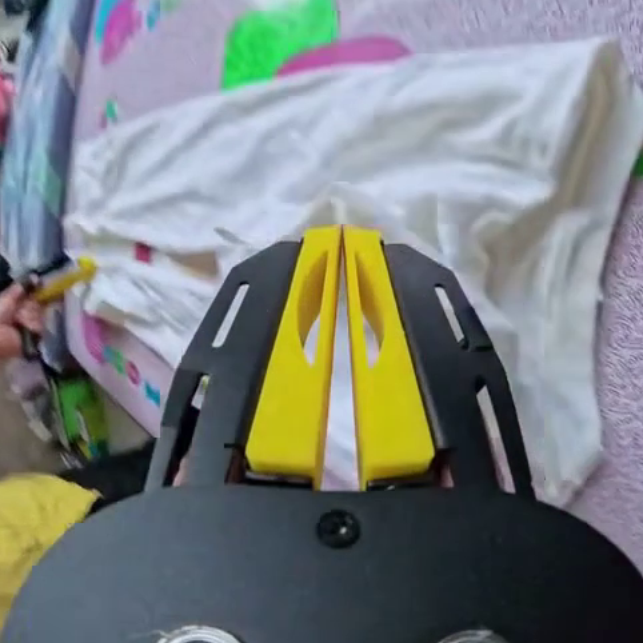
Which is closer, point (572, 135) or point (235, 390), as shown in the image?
point (235, 390)

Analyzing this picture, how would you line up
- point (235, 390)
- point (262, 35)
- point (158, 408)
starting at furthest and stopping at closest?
1. point (158, 408)
2. point (262, 35)
3. point (235, 390)

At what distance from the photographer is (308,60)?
0.266 metres

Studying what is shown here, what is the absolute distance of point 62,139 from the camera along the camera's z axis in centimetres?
63.6

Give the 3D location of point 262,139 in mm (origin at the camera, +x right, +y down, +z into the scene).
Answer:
(-54, -158, 302)

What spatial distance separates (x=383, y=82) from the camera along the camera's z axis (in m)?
0.219

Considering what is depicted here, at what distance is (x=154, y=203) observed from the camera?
1.430 ft

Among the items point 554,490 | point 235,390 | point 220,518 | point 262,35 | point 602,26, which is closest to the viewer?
point 220,518

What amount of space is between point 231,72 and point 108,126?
1.139 feet

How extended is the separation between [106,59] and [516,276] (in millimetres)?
753

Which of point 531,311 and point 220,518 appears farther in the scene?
point 531,311

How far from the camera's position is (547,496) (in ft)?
0.704

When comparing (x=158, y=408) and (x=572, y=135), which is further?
(x=158, y=408)

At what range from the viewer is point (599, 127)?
16.0 cm

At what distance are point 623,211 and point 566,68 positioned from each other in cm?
9.1

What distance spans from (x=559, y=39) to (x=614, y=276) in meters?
0.151

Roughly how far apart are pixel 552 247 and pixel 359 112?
15.9 centimetres

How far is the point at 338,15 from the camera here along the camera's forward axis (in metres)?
0.239

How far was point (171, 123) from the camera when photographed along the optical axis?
0.398 meters

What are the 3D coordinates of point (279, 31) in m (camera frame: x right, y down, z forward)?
(-0.043, -0.264, 0.278)

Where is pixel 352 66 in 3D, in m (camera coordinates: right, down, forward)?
(0.023, -0.192, 0.241)

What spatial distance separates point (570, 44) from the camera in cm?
14.7

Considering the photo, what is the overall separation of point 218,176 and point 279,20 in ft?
0.544
